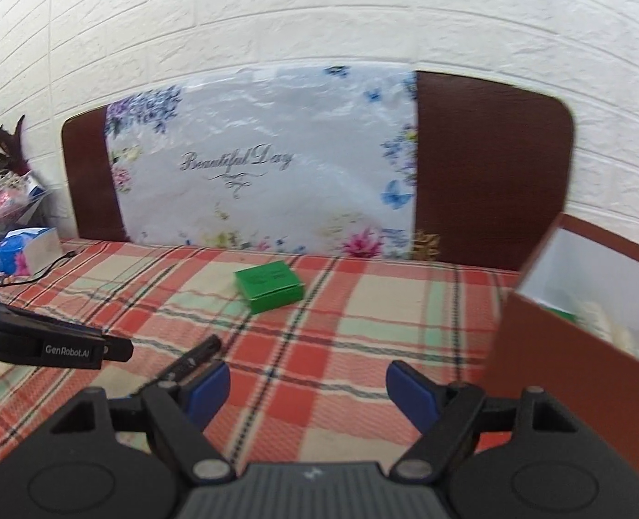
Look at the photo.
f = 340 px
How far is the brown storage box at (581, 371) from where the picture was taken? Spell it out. fourteen centimetres
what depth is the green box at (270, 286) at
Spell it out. thirty-four centimetres
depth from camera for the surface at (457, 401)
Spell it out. eight centimetres
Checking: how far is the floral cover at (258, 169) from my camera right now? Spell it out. forty-three centimetres
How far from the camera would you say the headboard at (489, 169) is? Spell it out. thirty-six centimetres
